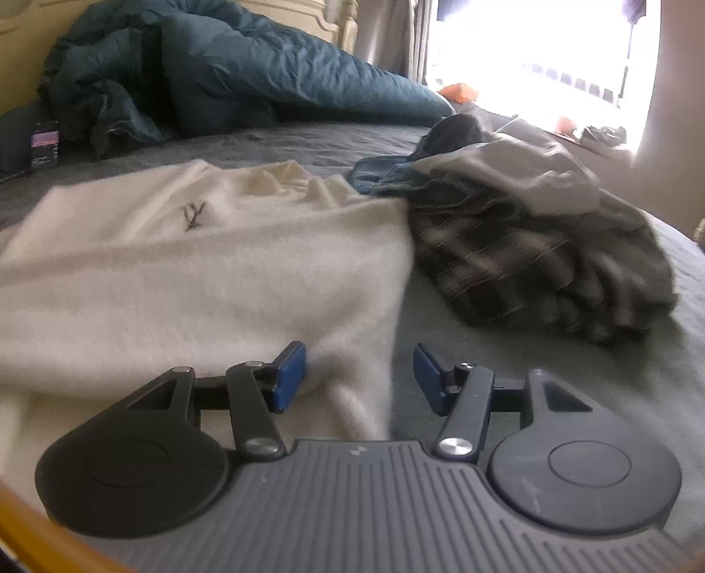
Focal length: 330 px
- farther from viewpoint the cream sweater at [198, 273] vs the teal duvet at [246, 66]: The teal duvet
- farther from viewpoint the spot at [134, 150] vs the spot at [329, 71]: The spot at [329, 71]
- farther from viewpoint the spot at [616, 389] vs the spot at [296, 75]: The spot at [296, 75]
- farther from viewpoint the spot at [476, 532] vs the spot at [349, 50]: The spot at [349, 50]
